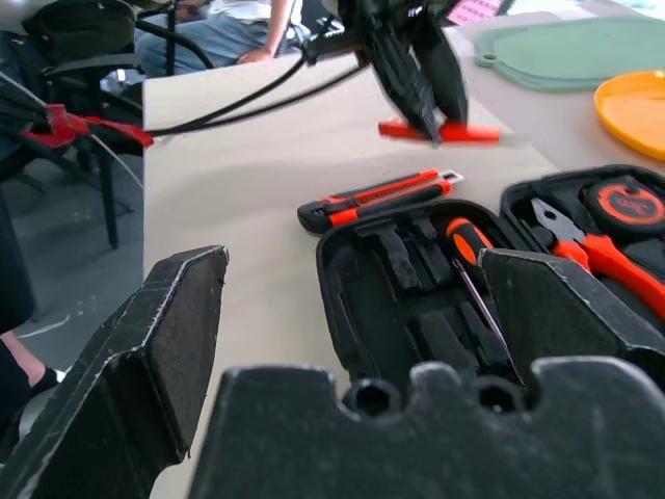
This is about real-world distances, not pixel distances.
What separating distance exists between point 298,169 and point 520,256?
34.3 centimetres

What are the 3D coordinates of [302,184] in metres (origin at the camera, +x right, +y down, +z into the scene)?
(-0.025, -0.062, 0.394)

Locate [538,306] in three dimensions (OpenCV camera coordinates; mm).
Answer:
(39, 11, 77)

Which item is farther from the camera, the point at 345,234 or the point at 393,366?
the point at 345,234

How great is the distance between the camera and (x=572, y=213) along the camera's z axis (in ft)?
1.024

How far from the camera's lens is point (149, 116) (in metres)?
0.507

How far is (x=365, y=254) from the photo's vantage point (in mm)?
314

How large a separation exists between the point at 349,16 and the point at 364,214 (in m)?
0.145

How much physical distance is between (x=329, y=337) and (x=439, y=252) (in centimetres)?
10.2

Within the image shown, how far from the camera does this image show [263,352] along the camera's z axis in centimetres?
27.2

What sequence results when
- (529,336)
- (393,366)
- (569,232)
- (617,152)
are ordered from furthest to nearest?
(617,152)
(569,232)
(393,366)
(529,336)

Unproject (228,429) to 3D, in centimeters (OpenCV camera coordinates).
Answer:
(-1.1, 1.9, 4.4)

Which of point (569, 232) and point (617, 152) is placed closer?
point (569, 232)

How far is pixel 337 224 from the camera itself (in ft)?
1.097

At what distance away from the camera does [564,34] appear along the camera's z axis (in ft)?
1.981

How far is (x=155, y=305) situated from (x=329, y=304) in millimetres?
202

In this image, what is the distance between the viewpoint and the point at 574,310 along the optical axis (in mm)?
67

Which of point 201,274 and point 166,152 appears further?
point 166,152

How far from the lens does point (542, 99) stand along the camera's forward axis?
48.6cm

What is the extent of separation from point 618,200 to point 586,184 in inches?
1.12

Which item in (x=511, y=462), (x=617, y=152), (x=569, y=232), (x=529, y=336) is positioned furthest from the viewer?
(x=617, y=152)

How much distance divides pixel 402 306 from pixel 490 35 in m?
0.535

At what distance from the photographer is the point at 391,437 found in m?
0.043
